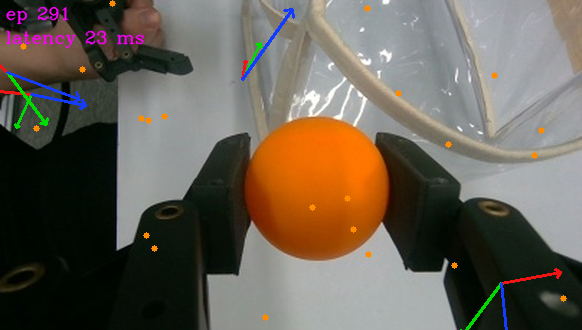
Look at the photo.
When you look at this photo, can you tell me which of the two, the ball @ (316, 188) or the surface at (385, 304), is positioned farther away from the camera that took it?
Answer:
The surface at (385, 304)
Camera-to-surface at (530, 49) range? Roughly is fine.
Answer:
0.33 m
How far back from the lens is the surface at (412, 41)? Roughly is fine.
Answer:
0.35 m
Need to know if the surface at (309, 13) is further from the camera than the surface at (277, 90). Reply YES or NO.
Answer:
NO
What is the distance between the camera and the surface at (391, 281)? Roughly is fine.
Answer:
0.29 m
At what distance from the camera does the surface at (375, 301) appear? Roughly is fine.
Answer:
0.29 m
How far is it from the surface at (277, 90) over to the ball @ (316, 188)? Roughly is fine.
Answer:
0.10 m
